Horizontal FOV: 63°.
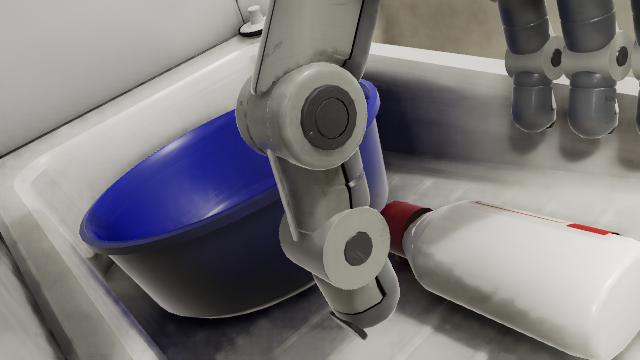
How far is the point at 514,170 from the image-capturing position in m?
0.320

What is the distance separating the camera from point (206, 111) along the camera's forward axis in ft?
1.532

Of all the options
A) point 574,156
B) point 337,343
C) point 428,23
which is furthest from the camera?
point 428,23

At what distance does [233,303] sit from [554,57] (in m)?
0.210

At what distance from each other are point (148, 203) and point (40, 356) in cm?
23.6

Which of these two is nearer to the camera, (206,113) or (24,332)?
(24,332)

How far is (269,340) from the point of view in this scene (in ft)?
0.919

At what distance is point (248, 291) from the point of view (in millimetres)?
291

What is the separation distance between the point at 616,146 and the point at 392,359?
156mm

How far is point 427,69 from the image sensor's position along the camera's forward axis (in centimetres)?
34.7

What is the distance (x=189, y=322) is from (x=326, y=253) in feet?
0.680

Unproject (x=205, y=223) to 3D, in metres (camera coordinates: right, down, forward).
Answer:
(-0.056, 0.021, 0.258)

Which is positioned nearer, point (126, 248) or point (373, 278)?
point (373, 278)

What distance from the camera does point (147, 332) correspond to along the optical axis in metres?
0.324

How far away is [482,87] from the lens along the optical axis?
1.033 ft

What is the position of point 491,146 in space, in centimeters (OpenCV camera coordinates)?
(10.8, -2.1, 32.9)

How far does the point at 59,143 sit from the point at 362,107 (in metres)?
0.340

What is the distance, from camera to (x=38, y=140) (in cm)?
42.7

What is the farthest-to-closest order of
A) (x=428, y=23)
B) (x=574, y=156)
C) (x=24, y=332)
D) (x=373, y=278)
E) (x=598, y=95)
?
(x=428, y=23) → (x=574, y=156) → (x=598, y=95) → (x=24, y=332) → (x=373, y=278)

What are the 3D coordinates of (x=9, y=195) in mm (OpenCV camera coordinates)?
(-211, 11, 355)

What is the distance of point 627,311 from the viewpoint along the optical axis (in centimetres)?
18.8

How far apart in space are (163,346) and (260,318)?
0.060m

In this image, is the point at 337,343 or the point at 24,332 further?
the point at 337,343
